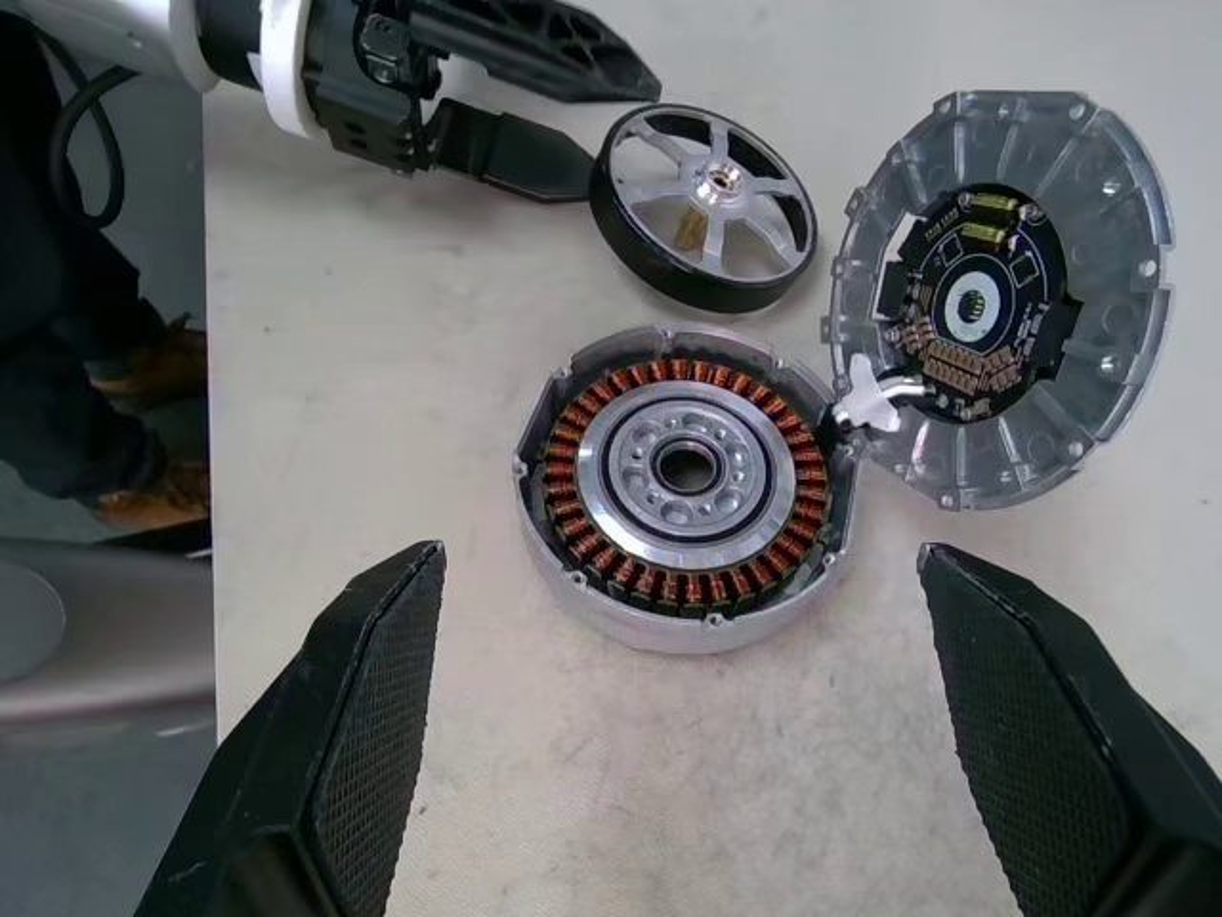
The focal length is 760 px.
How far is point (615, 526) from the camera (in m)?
0.19
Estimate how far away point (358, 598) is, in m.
0.08
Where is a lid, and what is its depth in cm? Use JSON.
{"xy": [999, 266], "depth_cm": 16.3}
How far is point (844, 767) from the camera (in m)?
0.19
